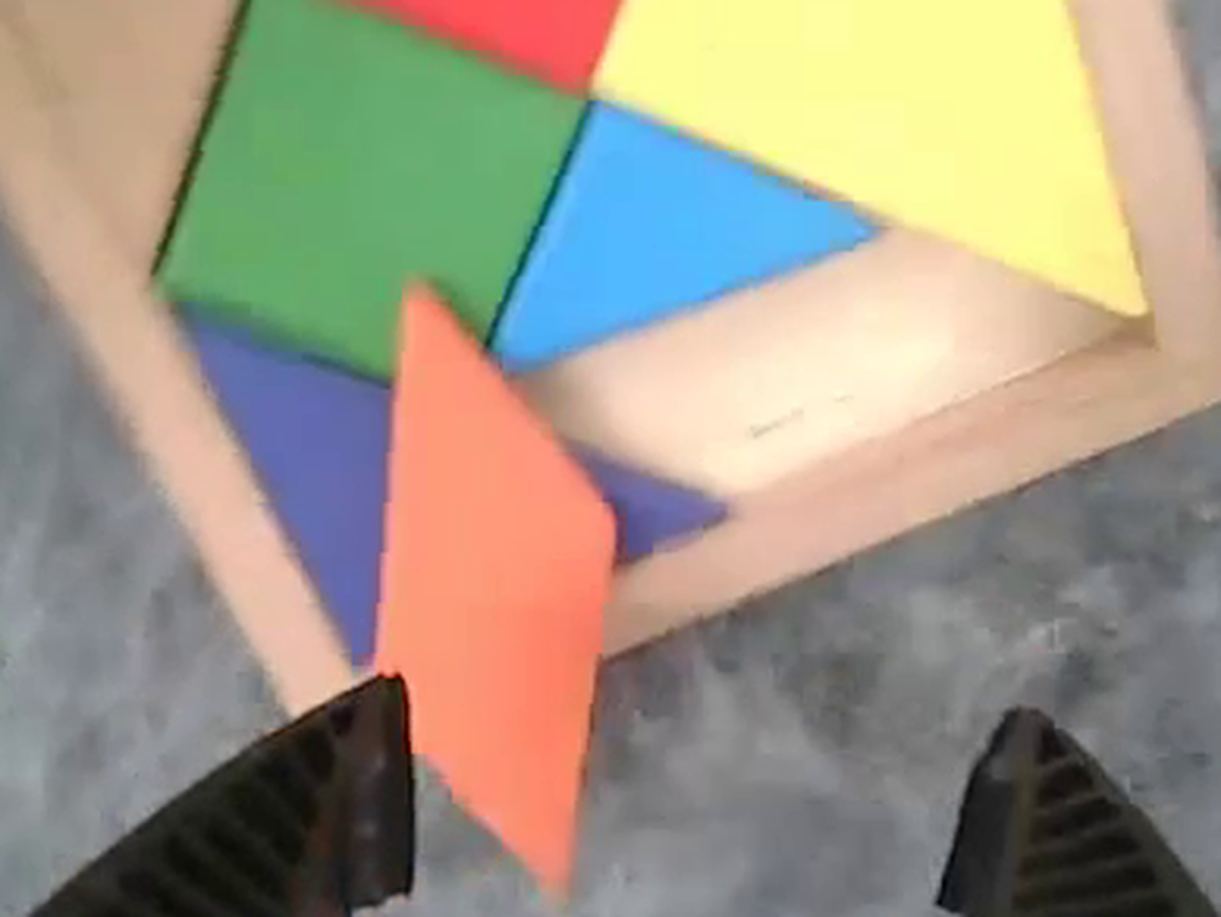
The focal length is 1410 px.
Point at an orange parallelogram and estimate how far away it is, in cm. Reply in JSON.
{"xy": [497, 579], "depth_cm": 15.6}
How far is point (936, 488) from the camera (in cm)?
16.7
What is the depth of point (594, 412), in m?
0.167
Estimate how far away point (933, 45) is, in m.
0.149
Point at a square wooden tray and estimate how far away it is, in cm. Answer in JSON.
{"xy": [1178, 221], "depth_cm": 15.7}
